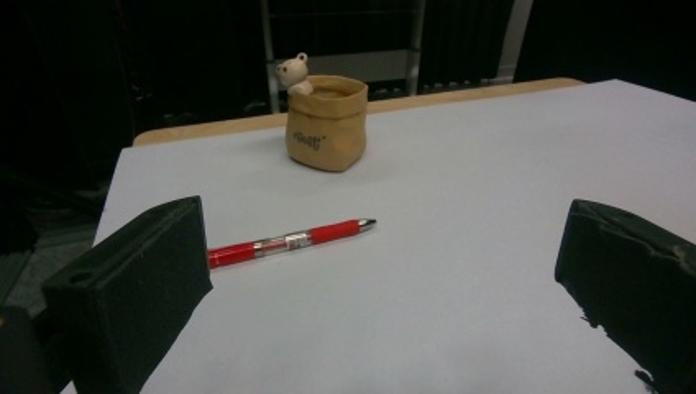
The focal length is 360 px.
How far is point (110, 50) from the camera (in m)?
1.143
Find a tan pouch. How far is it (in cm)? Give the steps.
Location: (325, 123)
Edge pixels: (288, 121), (365, 125)
Span in the image = sqrt((365 - 288)**2 + (125 - 121)**2) = 77 px
Actual span ~ 7.7 cm
Distance = focal length * actual span / span in the image = 360 * 7.7 / 77 = 36.0 cm
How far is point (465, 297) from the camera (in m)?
0.234
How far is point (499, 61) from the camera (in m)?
2.581
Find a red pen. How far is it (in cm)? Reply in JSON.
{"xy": [289, 242], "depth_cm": 26.6}
